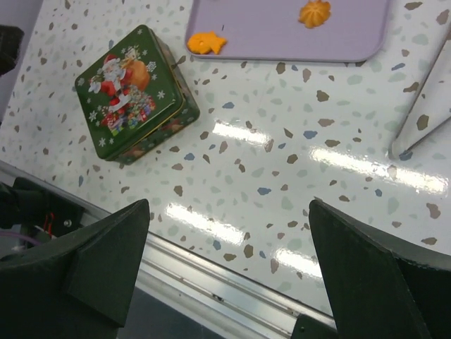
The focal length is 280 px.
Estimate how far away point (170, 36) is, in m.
0.49
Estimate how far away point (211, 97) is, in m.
0.45
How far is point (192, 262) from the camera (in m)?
0.42
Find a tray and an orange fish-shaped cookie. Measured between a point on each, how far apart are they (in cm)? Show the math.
Tray: at (262, 30), depth ≈ 43.0 cm
Orange fish-shaped cookie: at (202, 42), depth ≈ 44.8 cm
Gap across the image ≈ 9.6 cm
Depth gap = 44.8 − 43.0 = 1.8 cm
Straight-line distance = √(gap across the image² + depth gap²) = √(9.6² + 1.8²) = 9.8 cm
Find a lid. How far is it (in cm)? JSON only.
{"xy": [129, 92], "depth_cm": 42.4}
